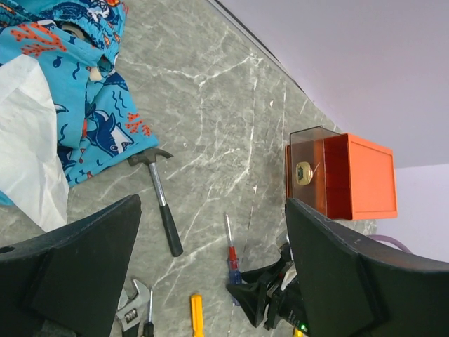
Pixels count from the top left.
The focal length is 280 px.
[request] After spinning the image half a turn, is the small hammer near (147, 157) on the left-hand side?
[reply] no
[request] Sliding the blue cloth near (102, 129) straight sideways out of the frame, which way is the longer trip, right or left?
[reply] right
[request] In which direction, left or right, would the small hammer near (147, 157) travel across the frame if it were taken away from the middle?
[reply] left
